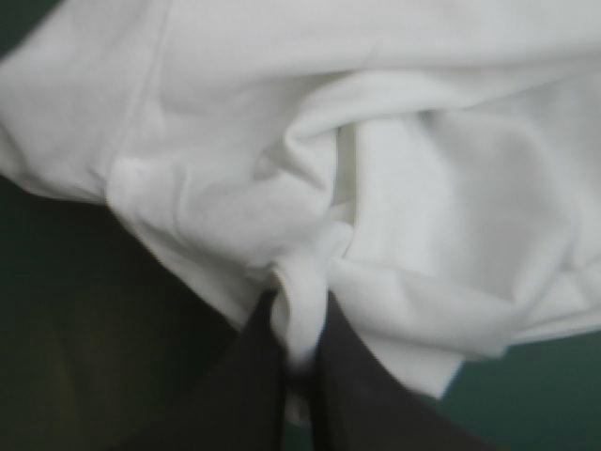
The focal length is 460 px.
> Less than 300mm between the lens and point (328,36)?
Yes
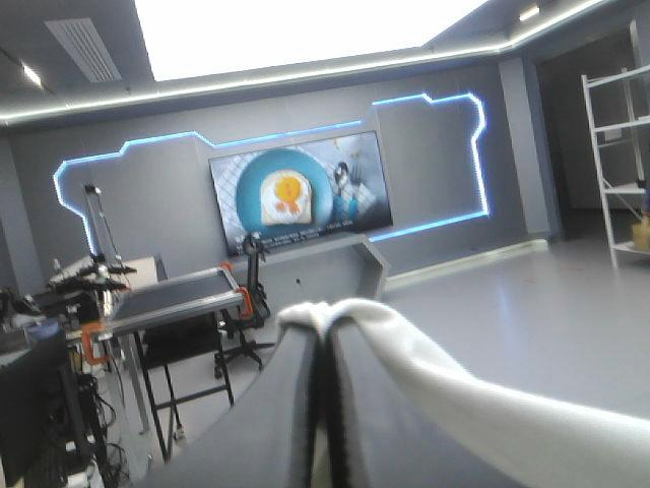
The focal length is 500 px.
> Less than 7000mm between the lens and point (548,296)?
Yes
